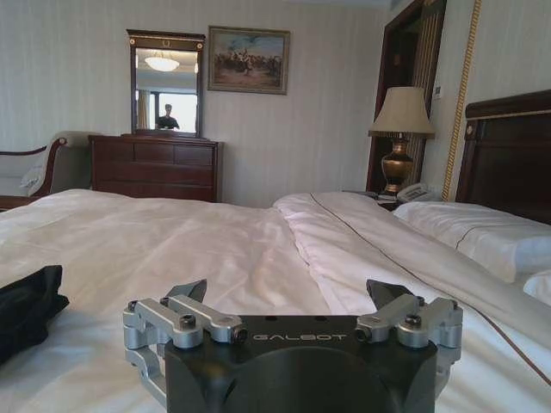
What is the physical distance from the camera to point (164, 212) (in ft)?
4.33

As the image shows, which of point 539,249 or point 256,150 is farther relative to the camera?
point 256,150

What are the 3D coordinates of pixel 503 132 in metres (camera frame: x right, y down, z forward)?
(1.096, -0.359, 1.578)

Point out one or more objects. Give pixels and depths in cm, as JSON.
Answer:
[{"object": "clothes", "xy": [26, 311], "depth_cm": 46.9}]

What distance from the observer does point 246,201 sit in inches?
144.52

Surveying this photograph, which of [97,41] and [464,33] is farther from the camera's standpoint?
[97,41]

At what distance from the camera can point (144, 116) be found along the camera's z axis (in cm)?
341.5

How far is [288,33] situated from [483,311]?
3.43 metres

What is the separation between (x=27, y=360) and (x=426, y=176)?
2.41 m

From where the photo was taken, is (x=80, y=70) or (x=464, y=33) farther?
(x=80, y=70)

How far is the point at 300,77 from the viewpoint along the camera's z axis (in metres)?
3.43

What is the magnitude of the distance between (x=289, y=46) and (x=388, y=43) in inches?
37.86

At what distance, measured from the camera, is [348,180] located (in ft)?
12.00

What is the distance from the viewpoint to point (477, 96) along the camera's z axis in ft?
6.07

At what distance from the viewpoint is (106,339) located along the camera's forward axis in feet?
1.74

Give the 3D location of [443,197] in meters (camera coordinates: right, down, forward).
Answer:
(1.082, -0.071, 2.103)

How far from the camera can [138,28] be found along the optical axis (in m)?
3.28

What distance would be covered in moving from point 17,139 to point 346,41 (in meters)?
3.51
